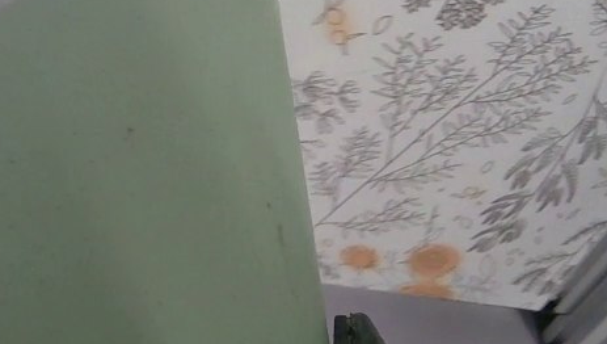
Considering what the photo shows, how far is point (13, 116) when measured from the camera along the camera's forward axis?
7.3 cm

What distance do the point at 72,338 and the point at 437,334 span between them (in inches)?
14.64

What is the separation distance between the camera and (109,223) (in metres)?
0.065

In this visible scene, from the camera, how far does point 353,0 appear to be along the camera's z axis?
7.87 inches

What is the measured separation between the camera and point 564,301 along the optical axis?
0.355m

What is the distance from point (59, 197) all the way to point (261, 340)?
0.095 ft

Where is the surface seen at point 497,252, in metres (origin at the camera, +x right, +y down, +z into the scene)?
(0.102, 0.042, 0.301)

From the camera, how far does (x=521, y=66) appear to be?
0.711ft

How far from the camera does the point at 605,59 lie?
21.2 centimetres

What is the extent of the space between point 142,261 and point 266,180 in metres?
0.030

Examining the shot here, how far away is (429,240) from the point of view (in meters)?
0.296

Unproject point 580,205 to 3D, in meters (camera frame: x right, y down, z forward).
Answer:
(0.133, 0.016, 0.272)

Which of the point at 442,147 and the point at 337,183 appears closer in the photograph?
the point at 442,147

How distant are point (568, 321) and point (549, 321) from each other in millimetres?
21

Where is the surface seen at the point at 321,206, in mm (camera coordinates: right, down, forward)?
(9, 17, 280)

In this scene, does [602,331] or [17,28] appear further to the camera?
[602,331]

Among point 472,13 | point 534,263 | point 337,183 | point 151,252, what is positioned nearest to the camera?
point 151,252

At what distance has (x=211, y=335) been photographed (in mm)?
64

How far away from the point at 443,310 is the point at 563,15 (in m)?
0.260

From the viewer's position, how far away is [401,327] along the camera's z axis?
1.293 feet

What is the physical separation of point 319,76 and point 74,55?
147 mm

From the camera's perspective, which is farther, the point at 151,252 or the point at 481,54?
the point at 481,54

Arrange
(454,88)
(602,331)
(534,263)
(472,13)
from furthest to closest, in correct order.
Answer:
(602,331)
(534,263)
(454,88)
(472,13)
